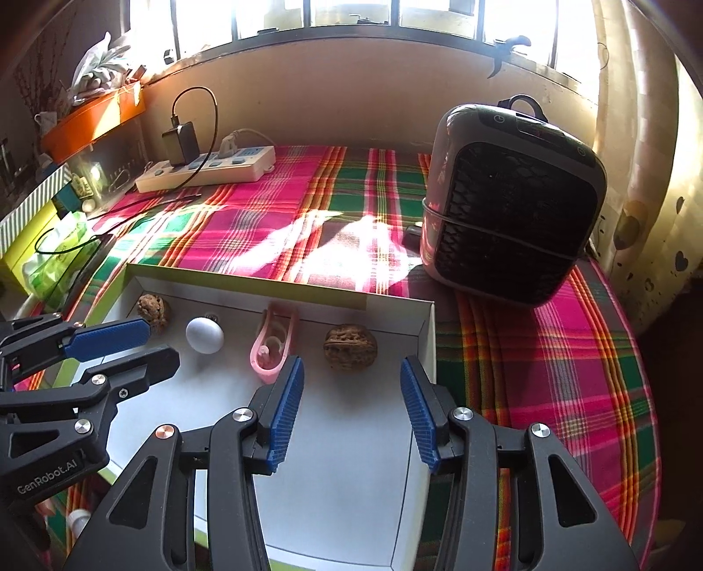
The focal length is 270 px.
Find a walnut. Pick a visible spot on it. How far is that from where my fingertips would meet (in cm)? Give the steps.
Where the fingertips would meet: at (351, 369), depth ~ 12.9 cm
Walnut: at (350, 345), depth ~ 14.0 cm
Forward = object depth - fingertip depth = 14.0 - 12.9 = 1.1 cm
Right of the fingertips ~ -0.1 cm
Down from the fingertips ~ -1.0 cm
Total distance = sqrt(forward**2 + right**2 + down**2) = sqrt(1.1**2 + (-0.1)**2 + (-1.0)**2) = 1.5 cm
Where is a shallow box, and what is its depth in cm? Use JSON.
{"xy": [342, 504], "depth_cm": 10.6}
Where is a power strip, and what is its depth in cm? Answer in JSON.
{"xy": [250, 163], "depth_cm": 30.3}
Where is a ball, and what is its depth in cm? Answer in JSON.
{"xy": [203, 334], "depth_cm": 14.6}
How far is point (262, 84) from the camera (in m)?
0.346
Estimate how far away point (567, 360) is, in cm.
15.3
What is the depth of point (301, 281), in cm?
20.3
